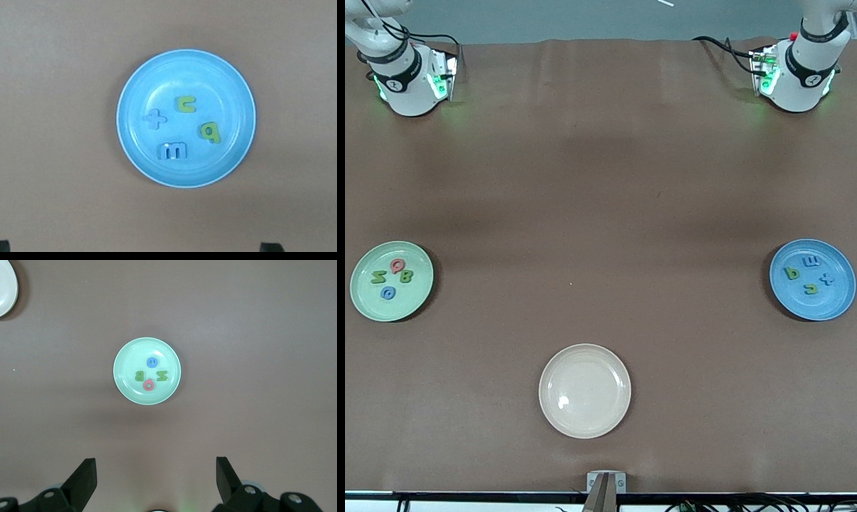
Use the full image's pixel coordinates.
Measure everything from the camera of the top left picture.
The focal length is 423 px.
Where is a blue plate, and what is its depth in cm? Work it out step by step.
Pixel: (223, 76)
Endpoints: (186, 49), (186, 188)
Size in pixels = 188 - 49 = 139 px
Physical size ~ 19.9 cm
Distance = focal length * physical size / size in pixels = 423 * 19.9 / 139 = 60.6 cm
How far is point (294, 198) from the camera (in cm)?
64.2
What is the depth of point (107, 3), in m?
0.611
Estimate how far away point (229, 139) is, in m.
0.623
